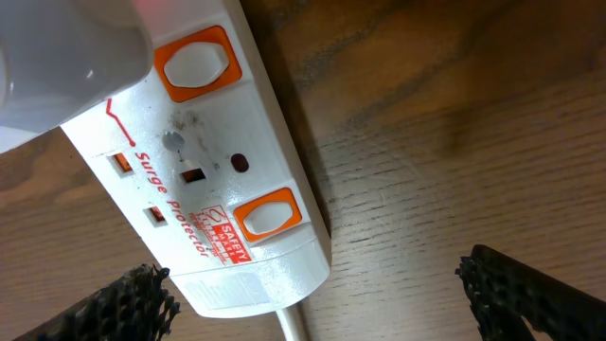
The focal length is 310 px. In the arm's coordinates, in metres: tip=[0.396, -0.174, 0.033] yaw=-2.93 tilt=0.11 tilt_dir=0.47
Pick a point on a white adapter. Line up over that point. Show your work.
White adapter: pixel (184, 145)
Going straight down, the gripper lands at: (306, 236)
Offset right in the picture ~ -0.037 m
Offset up in the picture ~ 0.038 m
Picture right, in the arm's axes = (cos(yaw), sin(yaw)) = (cos(-2.93), sin(-2.93)) = (-0.978, -0.210)
Picture up, in the arm's axes = (-sin(yaw), cos(yaw)) = (0.210, -0.978)
Move = offset right * picture right + offset up * picture up = -0.037 * (-0.978, -0.210) + 0.038 * (0.210, -0.978) = (0.044, -0.029) m
Target = tip + move = (0.396, -0.174) + (0.044, -0.029) = (0.440, -0.203) m
Distance to move = sqrt(0.044**2 + (-0.029)**2) = 0.053 m
Lined up before moving (within 0.02 m)? 0.053 >= 0.02, so no
